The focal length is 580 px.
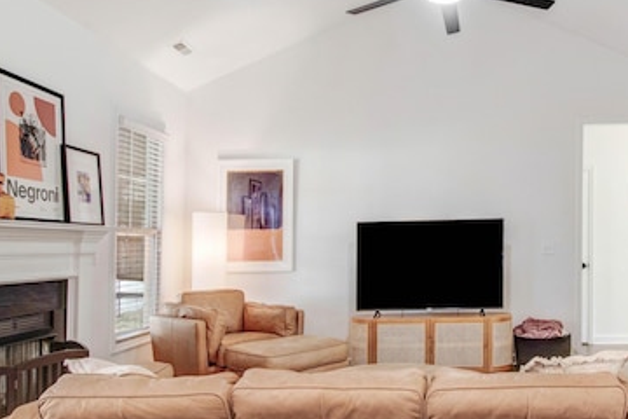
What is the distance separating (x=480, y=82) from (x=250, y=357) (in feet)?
11.3

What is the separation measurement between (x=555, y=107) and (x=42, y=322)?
4705mm

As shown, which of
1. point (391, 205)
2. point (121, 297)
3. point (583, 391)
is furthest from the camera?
point (391, 205)

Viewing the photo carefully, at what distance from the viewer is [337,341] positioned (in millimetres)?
4825

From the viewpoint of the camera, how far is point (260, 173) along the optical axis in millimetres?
6042

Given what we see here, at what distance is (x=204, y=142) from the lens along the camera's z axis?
6.22m

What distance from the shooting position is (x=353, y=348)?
5198 mm

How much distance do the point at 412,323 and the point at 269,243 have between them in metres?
1.70

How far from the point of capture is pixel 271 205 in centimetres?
600

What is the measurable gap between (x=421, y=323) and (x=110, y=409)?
372 centimetres

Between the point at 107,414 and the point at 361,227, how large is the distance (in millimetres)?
3914

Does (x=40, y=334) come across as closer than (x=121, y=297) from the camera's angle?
Yes

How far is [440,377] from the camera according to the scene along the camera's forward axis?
1.80m

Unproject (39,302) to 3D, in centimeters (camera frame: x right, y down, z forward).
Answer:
(-167, 59, 389)

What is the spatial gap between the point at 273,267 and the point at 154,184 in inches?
53.4

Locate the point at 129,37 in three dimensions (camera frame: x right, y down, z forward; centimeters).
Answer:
(-138, -132, 484)

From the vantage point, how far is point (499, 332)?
5043mm

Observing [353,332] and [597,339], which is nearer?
[353,332]

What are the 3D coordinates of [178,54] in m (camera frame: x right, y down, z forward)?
(-1.15, -1.35, 5.45)

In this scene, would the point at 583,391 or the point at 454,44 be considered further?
the point at 454,44

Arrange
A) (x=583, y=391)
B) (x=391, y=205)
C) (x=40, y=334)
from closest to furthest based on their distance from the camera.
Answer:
1. (x=583, y=391)
2. (x=40, y=334)
3. (x=391, y=205)

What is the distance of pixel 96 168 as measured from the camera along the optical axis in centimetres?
459

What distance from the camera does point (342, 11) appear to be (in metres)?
5.75
